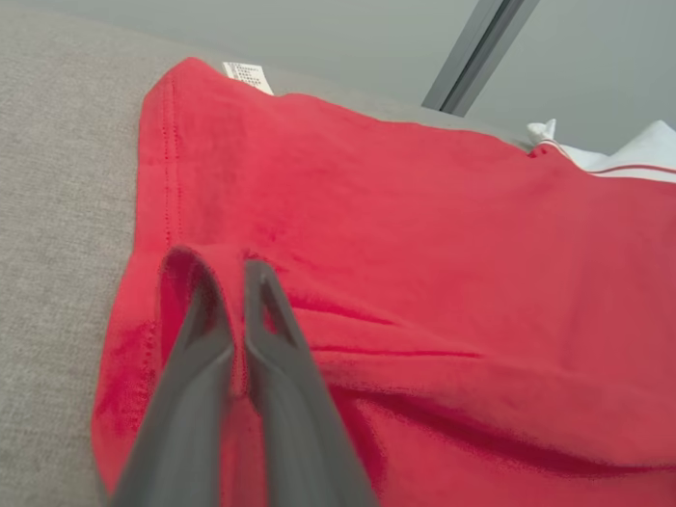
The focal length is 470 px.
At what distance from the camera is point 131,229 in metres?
0.164

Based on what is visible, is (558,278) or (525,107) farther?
(525,107)

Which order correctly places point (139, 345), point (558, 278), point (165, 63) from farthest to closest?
point (165, 63)
point (558, 278)
point (139, 345)

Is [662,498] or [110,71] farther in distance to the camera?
[110,71]

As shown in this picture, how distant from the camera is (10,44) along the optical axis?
229 millimetres

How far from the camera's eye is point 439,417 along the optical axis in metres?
0.157

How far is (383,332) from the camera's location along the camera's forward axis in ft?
0.523

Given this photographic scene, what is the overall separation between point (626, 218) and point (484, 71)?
0.418 m

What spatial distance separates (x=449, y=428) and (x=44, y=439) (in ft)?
0.388

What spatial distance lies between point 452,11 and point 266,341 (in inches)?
24.25

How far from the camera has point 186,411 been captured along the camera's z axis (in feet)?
0.212

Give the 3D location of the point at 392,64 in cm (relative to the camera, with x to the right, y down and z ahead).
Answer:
(7.0, -24.5, 62.7)

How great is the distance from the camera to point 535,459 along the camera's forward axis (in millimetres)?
161

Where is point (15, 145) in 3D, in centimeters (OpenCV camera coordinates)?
(-13.2, -4.5, 17.3)

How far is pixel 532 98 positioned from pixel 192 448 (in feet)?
2.409

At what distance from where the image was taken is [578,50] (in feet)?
2.138

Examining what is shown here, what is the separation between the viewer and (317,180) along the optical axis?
0.217m

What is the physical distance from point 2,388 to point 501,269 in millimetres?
197

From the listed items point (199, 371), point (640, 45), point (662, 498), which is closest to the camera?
point (199, 371)

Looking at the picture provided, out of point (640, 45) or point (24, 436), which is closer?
point (24, 436)

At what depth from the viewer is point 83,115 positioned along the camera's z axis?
20.3 cm

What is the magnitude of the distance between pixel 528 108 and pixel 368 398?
658 mm

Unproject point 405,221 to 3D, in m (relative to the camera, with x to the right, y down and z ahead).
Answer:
(0.030, -0.015, 0.226)
